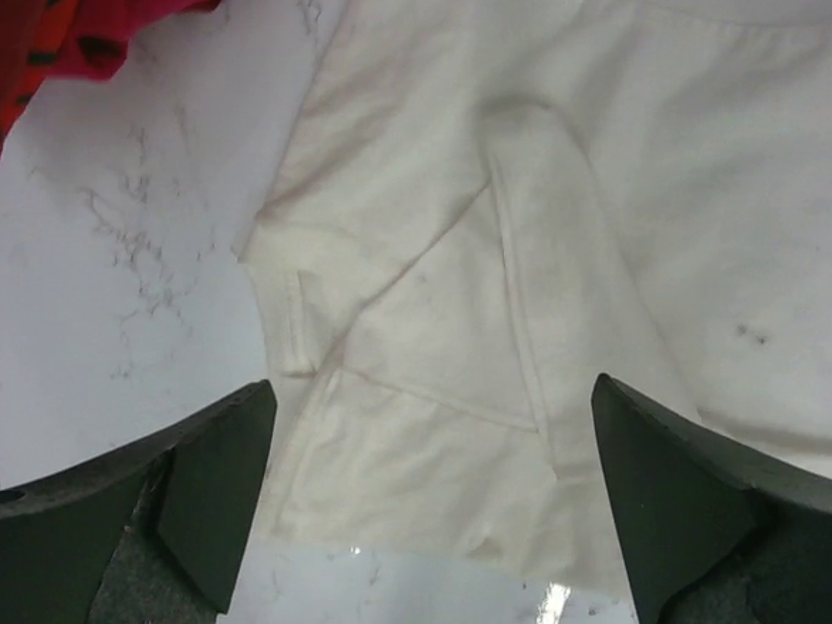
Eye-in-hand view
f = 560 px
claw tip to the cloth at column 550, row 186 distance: 14 cm.
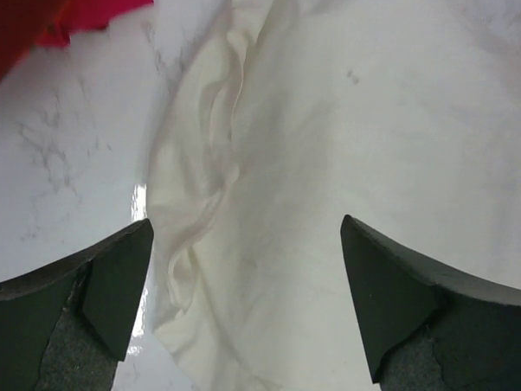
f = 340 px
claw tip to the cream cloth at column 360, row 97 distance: 29 cm.
